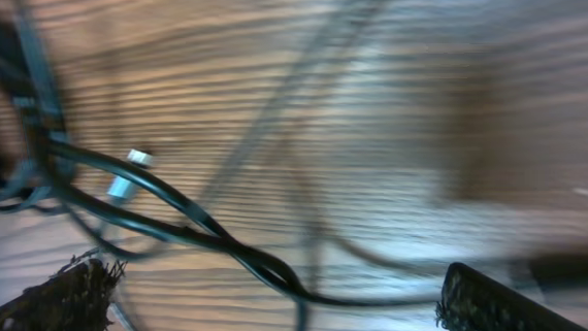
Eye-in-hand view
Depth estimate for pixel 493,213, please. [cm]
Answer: ~11.8 centimetres
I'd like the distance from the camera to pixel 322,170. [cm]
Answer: ~13.6 centimetres
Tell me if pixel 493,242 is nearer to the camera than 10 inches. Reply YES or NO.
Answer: YES
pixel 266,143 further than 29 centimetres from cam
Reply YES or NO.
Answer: NO
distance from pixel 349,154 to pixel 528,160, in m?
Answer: ~0.058 metres
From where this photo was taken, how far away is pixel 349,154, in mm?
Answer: ~130 millimetres
